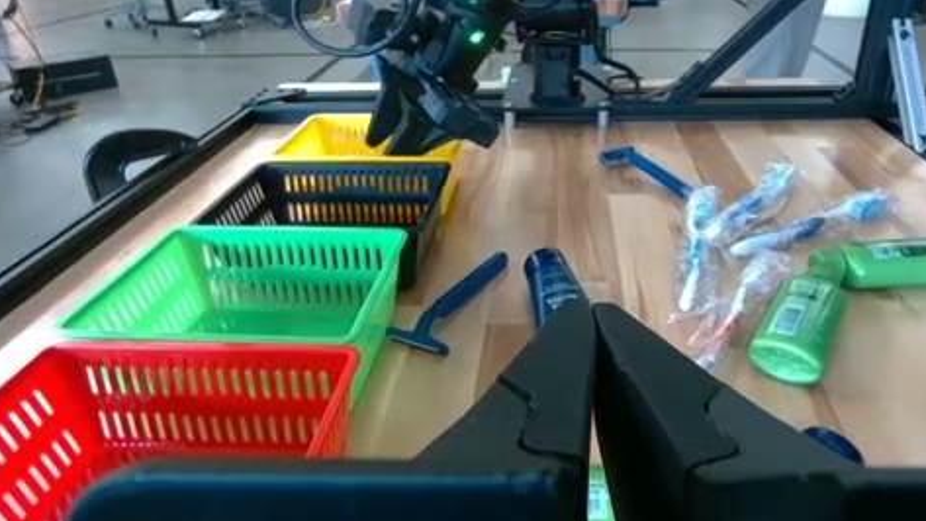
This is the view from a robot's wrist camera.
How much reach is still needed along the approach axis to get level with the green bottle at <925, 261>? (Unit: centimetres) 28.2
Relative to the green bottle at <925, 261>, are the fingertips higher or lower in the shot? lower
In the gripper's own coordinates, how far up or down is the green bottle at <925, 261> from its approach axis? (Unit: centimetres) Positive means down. 10.2
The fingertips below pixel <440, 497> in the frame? no
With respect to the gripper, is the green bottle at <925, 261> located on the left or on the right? right
